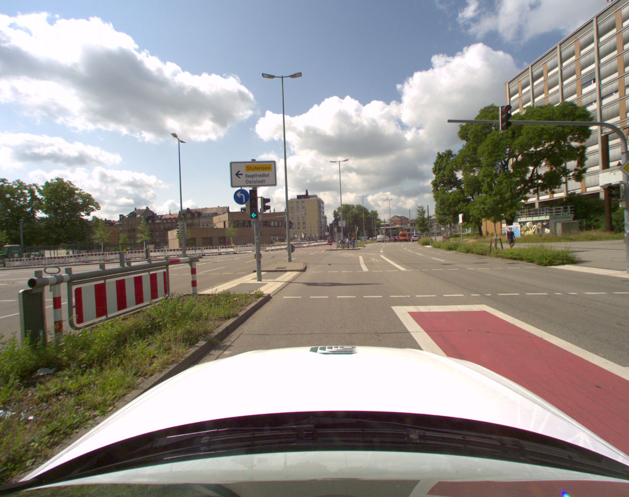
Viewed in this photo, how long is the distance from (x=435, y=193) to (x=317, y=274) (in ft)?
138

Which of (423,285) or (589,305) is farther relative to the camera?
(423,285)

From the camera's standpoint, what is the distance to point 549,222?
93.1ft

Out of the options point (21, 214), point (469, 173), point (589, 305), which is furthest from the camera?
point (21, 214)

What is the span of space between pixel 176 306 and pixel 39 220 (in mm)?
96100

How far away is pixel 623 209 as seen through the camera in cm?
3010

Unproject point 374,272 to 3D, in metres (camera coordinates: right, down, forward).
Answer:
(2.69, 1.07, 12.52)

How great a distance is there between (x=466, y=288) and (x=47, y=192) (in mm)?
96892

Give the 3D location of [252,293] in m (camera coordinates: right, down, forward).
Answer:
(-1.81, 1.29, 8.54)

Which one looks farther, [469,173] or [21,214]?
[21,214]

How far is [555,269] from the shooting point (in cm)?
1153

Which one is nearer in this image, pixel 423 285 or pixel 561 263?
pixel 423 285

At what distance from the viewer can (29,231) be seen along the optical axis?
70.8 m

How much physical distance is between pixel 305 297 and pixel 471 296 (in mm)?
4220

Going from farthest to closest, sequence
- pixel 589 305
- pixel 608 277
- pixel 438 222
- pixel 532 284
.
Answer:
pixel 438 222
pixel 608 277
pixel 532 284
pixel 589 305

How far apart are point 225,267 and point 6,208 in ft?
286

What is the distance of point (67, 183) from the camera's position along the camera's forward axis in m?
77.3

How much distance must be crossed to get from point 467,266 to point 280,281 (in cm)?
956

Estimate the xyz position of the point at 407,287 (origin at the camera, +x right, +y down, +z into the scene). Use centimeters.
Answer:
(292, 118, 875)

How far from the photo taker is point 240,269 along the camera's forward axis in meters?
16.3

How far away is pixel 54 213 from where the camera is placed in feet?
243

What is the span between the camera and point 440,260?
17756mm

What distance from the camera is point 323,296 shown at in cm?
769
